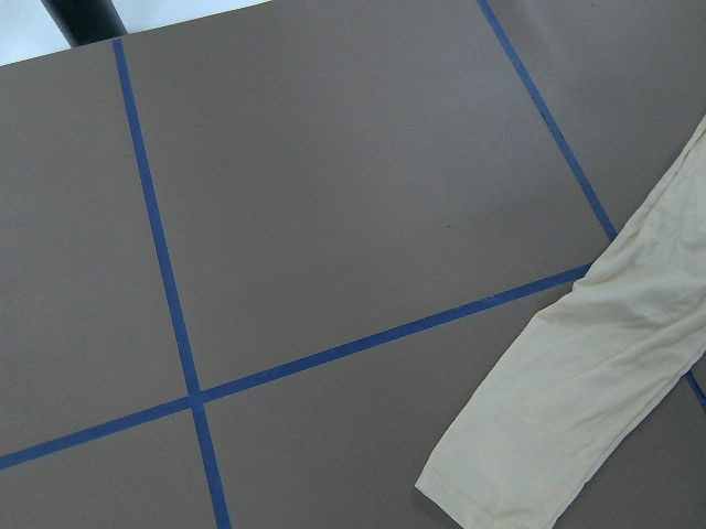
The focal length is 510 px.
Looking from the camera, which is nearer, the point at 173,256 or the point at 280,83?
the point at 173,256

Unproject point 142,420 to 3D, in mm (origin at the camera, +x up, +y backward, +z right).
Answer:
(-126, -419, -172)

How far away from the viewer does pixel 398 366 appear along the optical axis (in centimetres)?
43.7

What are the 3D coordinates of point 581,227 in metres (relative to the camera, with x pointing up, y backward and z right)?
(0.037, -0.485, 0.217)

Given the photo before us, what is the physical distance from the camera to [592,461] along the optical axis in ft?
1.344

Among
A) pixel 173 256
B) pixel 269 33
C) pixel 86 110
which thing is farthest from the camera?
pixel 269 33

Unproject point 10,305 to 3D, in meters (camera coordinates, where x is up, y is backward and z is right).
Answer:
(-0.035, -0.451, -0.303)

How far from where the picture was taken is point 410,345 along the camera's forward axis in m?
0.443

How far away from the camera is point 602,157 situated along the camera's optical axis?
0.511 m

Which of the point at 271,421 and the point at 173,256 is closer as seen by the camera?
the point at 271,421

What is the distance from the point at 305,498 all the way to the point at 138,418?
151 mm

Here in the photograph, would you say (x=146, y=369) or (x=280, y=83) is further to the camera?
(x=280, y=83)

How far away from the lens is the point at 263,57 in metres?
0.548

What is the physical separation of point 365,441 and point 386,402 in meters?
0.035

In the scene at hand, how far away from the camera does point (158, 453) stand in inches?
16.16

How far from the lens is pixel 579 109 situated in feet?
1.739

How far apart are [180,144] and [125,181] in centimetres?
6.4

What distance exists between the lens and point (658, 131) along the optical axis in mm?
522

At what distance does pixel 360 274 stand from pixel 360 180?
0.098 m

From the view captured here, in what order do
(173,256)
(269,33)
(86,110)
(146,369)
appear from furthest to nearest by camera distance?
(269,33) > (86,110) > (173,256) > (146,369)

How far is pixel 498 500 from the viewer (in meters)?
0.399

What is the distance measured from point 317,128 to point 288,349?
0.742ft

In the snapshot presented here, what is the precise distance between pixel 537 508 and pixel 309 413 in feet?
0.633
